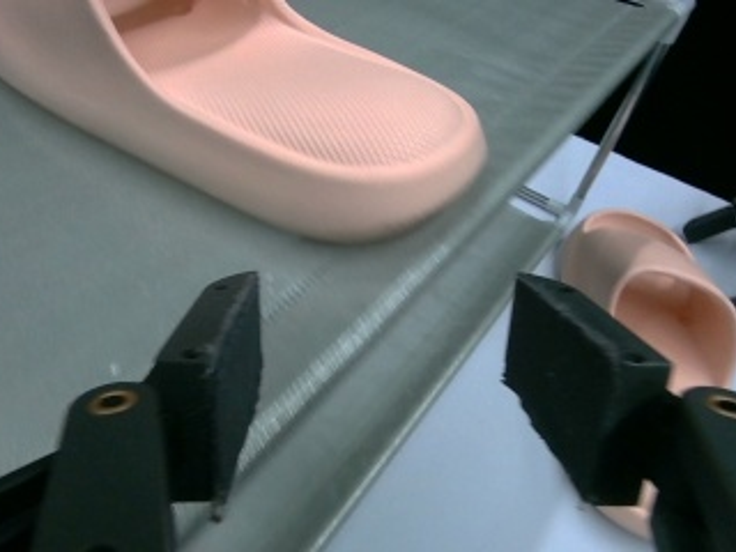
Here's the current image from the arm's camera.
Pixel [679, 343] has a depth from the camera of three hundred sixty-four millimetres.
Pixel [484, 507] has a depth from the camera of two hundred ninety-eight millimetres.
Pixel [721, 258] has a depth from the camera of four hundred fifty-eight millimetres.
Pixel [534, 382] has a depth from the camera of ninety-two millimetres.
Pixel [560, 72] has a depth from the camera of two hundred fifty-one millimetres.
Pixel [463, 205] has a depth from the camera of one hundred seventy-four millimetres.
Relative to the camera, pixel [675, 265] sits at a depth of three hundred twenty-nine millimetres.
